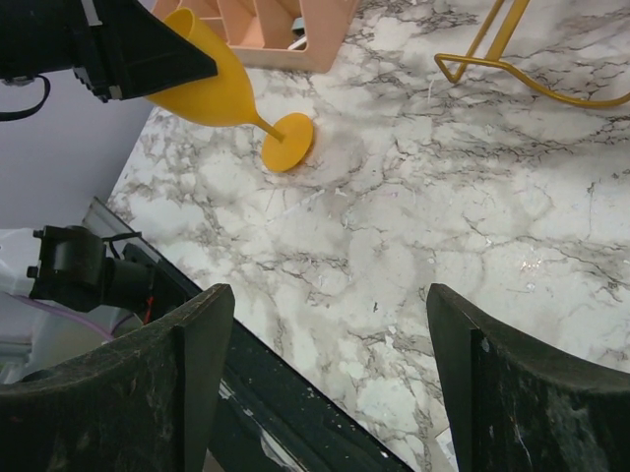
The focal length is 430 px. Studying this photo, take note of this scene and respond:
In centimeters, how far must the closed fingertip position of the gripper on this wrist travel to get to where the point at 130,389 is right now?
7.9

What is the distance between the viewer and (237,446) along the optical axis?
17.03 inches

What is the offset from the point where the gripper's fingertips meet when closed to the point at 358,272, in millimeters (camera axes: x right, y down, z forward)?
(36, 15, 253)

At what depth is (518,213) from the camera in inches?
12.68

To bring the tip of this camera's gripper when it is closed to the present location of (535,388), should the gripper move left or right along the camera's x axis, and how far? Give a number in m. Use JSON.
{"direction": "right", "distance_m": 0.028}

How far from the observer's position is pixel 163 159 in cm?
69.7

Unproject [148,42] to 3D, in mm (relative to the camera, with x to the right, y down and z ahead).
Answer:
(-123, -143, 325)

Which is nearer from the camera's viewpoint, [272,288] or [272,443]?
[272,443]

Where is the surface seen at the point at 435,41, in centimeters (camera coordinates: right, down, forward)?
(12.2, -19.5, 42.0)

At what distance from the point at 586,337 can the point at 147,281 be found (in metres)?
0.512

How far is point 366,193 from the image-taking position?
42.2cm

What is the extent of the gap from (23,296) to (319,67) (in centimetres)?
42.0

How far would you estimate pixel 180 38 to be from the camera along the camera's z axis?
1.113 feet

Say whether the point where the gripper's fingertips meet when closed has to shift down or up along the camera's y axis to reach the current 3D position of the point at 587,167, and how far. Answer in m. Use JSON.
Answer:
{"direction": "up", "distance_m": 0.070}

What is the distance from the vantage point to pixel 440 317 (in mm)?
127

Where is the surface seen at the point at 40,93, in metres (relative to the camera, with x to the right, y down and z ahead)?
(-0.426, -0.222, 0.695)

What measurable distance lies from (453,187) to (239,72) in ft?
0.721

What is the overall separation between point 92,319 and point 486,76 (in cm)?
65.5

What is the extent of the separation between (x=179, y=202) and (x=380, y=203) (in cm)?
34.1

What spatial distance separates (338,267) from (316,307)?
45 mm

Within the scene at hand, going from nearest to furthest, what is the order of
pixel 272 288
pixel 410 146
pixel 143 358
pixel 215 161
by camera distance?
pixel 143 358, pixel 410 146, pixel 272 288, pixel 215 161

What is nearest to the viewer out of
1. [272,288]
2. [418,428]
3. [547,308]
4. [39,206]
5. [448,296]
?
[448,296]

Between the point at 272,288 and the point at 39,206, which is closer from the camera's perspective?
the point at 272,288

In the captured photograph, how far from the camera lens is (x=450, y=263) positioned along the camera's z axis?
34.6 centimetres

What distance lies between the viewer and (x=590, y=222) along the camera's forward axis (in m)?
0.288

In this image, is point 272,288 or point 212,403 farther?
point 272,288

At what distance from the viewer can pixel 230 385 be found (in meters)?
0.465
